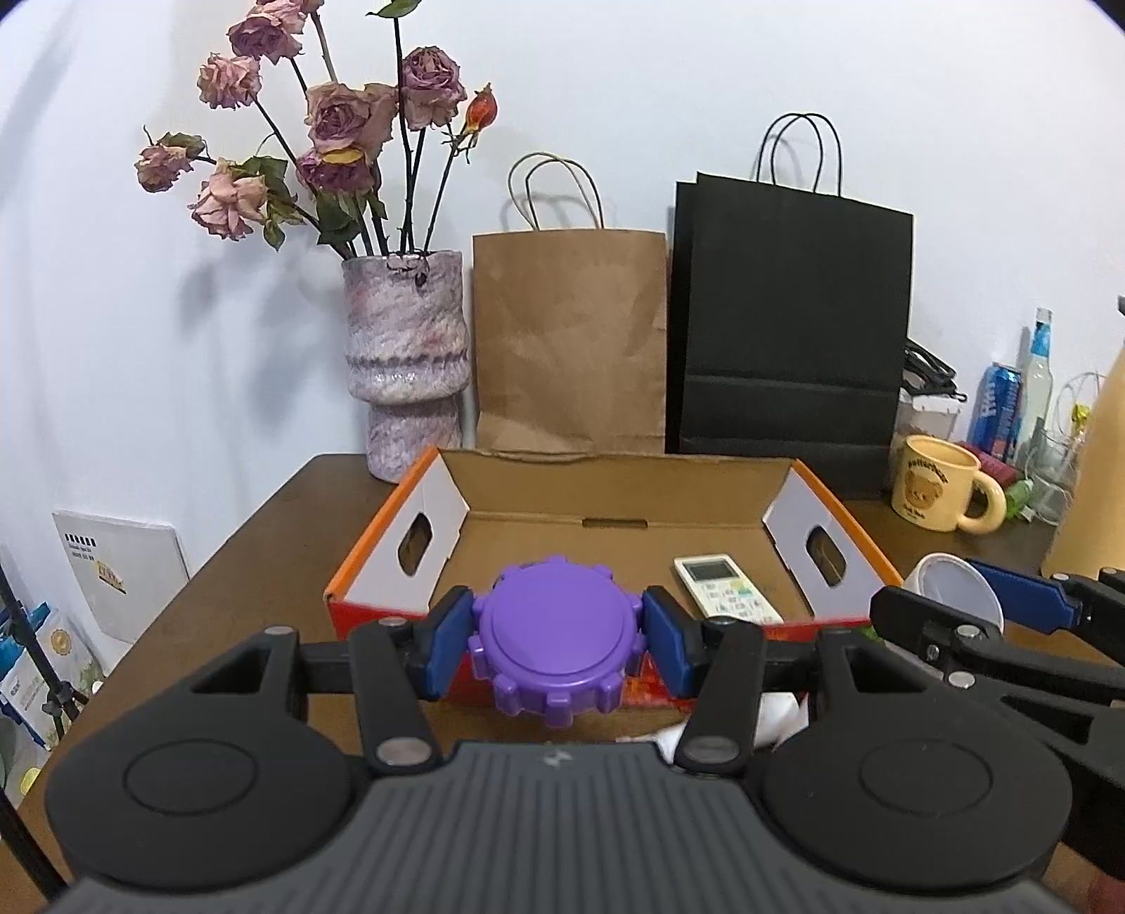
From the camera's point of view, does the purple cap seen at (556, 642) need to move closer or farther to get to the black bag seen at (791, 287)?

farther

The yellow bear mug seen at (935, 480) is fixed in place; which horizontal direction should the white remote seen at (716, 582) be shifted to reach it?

right

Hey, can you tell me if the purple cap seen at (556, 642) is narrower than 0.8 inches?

no

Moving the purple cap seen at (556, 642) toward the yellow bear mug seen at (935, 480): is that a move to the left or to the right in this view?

right

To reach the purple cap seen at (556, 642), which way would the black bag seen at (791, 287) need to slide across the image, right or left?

left

